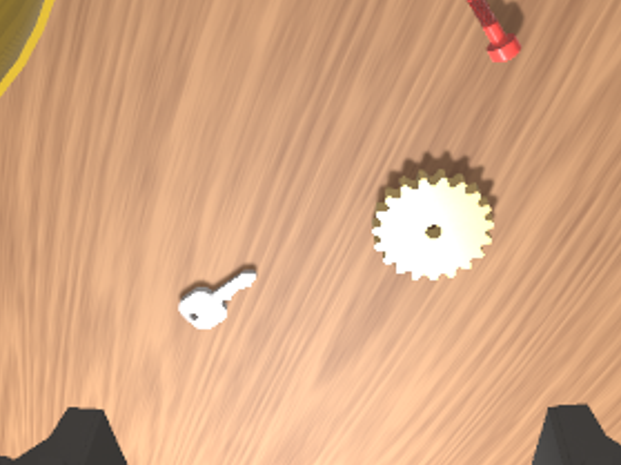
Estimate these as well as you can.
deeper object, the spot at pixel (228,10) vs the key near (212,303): the key near (212,303)
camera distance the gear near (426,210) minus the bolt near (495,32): 4 cm
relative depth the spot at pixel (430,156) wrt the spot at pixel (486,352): -5 cm
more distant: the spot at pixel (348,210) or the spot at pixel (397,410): the spot at pixel (397,410)
